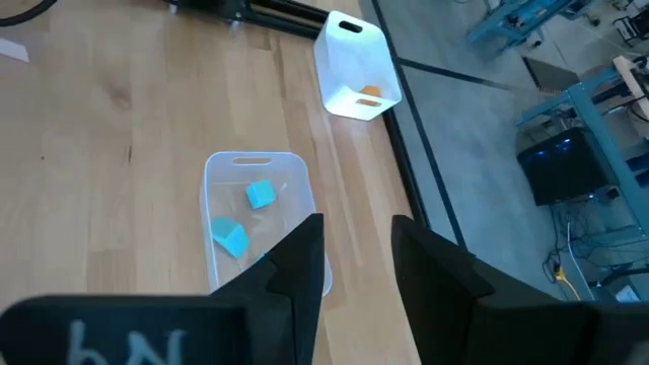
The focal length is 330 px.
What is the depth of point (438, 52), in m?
2.841
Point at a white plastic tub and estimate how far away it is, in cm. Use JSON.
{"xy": [355, 66], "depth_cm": 73.0}
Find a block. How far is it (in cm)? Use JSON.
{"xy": [228, 234], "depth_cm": 42.6}
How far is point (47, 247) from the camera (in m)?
0.350
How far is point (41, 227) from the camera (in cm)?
35.5
